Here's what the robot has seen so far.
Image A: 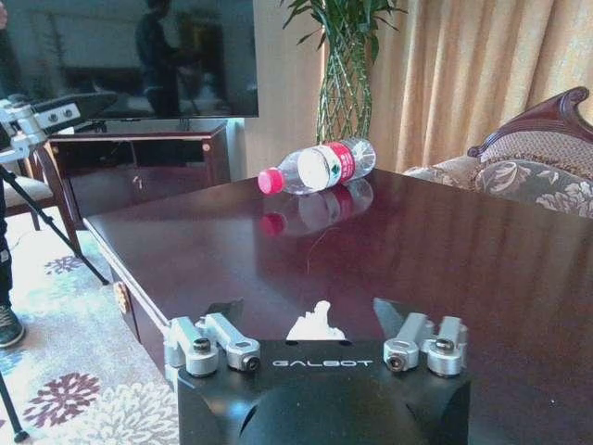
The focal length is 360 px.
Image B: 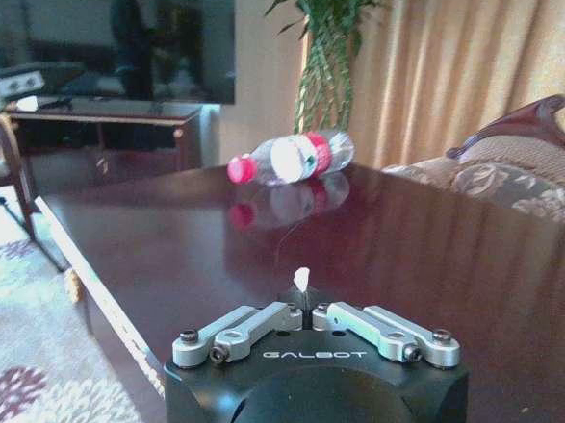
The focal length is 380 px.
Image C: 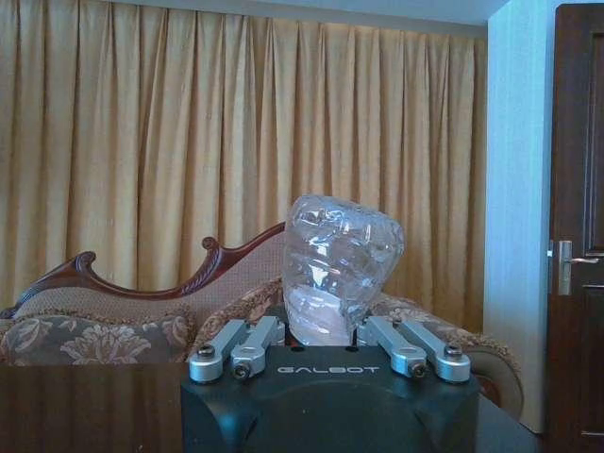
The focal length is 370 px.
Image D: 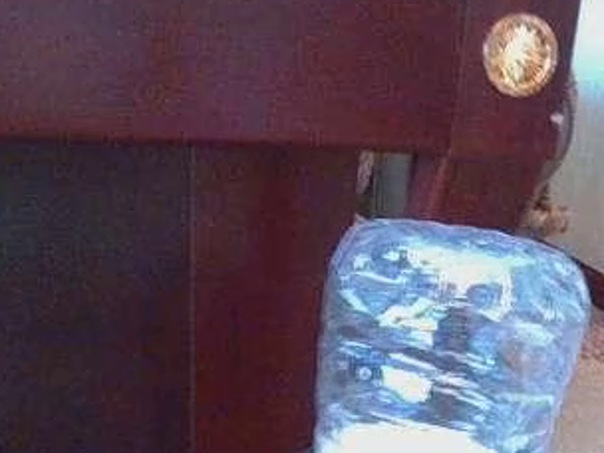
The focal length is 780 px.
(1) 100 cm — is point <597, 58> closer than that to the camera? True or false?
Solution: False
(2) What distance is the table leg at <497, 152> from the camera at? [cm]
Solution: 44
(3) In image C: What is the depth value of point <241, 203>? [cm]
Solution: 227
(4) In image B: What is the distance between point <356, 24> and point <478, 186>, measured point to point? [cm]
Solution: 108
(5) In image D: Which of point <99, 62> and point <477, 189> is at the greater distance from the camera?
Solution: point <477, 189>
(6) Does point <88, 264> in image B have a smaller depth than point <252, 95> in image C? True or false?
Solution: True
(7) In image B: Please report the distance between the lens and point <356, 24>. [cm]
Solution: 189
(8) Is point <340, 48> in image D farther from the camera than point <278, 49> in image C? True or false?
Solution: False
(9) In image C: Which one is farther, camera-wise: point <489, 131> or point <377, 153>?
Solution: point <377, 153>
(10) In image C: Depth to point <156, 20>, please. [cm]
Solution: 224
